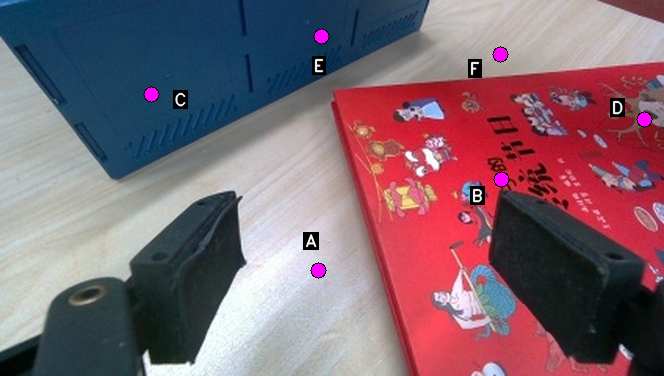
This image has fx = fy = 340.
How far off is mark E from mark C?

About 106 millimeters

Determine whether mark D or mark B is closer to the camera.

Mark B

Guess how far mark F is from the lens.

About 278 millimeters

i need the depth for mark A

About 160 millimeters

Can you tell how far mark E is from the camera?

About 209 millimeters

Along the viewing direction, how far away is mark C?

About 155 millimeters

